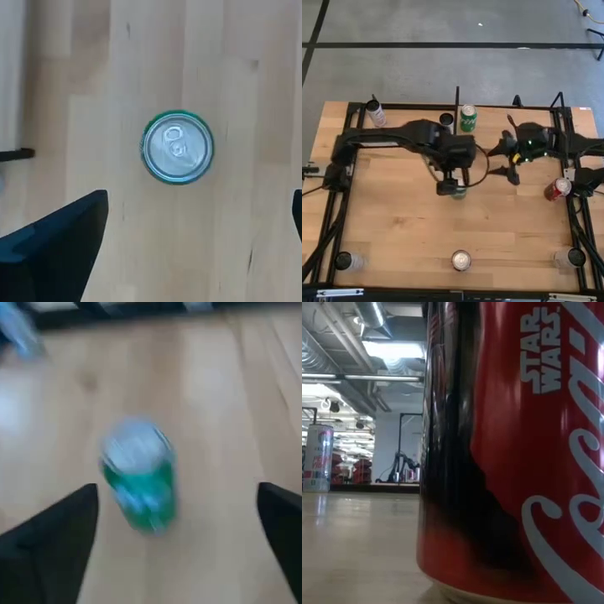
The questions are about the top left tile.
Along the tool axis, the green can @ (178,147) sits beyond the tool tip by 0.108 m.
